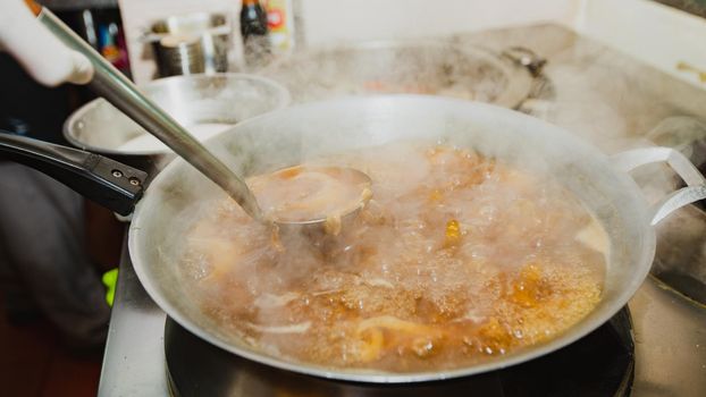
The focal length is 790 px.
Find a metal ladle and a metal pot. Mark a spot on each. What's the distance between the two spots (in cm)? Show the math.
Metal ladle: at (158, 121), depth ~ 57.6 cm
Metal pot: at (177, 103), depth ~ 102.6 cm
Offset in the image plane ~ 10.9 cm
Depth offset = 102.6 - 57.6 = 45.0 cm
Straight-line distance = sqrt(offset in the image plane**2 + depth offset**2) = sqrt(10.9**2 + 45.0**2) = 46.3 cm
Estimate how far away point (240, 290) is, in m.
0.659
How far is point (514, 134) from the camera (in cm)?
78.3
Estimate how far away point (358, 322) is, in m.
0.623
